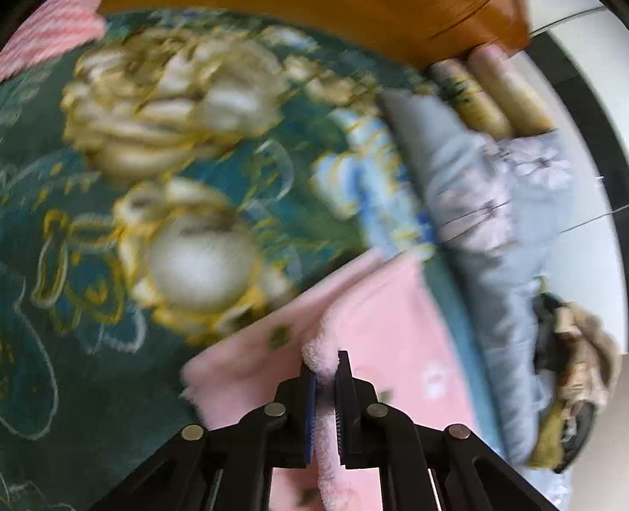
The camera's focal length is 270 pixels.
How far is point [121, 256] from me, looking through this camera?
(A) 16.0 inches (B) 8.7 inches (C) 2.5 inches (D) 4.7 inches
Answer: (D)
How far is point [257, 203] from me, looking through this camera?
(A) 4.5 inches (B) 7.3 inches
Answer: (B)
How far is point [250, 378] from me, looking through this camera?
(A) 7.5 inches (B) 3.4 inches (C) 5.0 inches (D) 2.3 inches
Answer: (C)
